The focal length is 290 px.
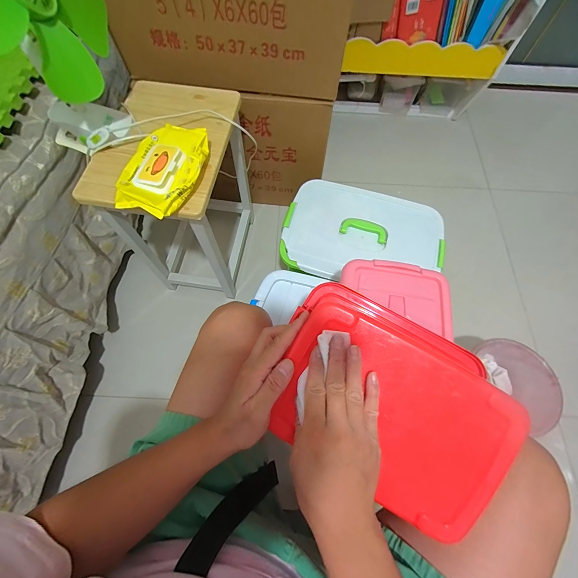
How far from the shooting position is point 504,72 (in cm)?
148.1

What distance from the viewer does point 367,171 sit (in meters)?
1.185

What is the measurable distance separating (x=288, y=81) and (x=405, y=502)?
0.789 m

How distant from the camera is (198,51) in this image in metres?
0.624

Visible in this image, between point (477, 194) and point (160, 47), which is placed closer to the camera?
point (160, 47)

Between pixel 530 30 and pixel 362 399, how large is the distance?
1.865 m

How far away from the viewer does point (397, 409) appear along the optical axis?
11.04 inches

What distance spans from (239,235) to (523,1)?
108.9cm

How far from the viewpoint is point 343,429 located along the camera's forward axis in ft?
0.825

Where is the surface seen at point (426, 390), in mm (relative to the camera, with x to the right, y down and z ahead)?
(132, 98, 276)

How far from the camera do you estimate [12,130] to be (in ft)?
1.895

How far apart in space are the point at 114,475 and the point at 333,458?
0.229 metres

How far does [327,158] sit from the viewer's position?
1157 mm

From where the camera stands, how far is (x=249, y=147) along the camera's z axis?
0.815 meters

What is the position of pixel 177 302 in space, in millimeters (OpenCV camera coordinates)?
(-360, 45, 930)

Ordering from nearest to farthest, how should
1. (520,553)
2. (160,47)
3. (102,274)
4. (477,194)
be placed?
1. (520,553)
2. (160,47)
3. (102,274)
4. (477,194)

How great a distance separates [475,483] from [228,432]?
23.3cm

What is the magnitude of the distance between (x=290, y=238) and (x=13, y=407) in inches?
26.87

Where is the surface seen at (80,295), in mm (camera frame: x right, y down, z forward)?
(-540, 17, 742)

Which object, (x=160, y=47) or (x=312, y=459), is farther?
(x=160, y=47)

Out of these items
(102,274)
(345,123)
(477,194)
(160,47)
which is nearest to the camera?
(160,47)

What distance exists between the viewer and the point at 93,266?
0.764 metres

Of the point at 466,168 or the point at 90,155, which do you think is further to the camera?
the point at 466,168
